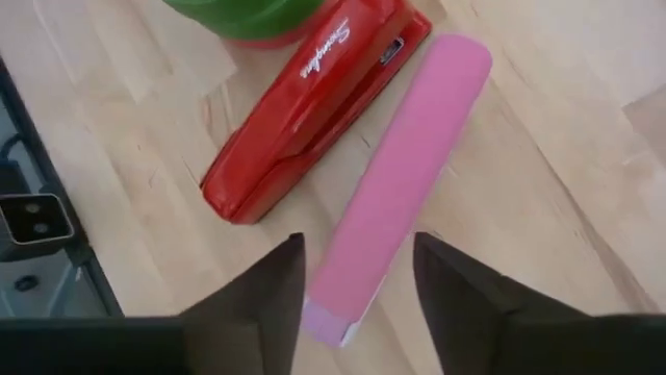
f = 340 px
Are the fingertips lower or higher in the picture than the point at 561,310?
Higher.
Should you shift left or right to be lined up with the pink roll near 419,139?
Right.
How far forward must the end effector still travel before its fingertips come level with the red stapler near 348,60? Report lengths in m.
0.090 metres.
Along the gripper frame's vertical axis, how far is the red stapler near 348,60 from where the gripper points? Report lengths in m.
Up: 0.057 metres.
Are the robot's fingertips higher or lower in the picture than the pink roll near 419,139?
Lower.
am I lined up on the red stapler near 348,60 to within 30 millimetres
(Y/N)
N.
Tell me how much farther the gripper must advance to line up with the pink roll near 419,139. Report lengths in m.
0.053 metres.
